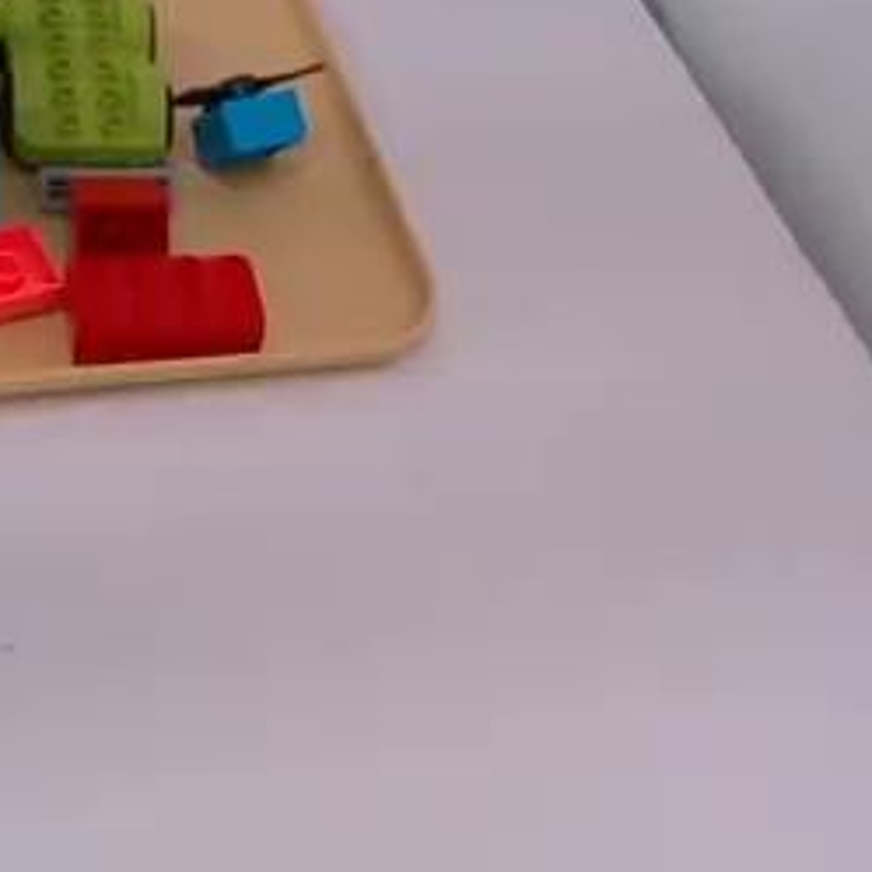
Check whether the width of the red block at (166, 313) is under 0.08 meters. yes
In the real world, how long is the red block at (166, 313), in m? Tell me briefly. Maybe 0.063 meters.
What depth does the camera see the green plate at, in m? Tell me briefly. Maybe 0.512 meters.
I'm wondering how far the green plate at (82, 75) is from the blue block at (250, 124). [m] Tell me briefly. I'd say 0.068 meters.
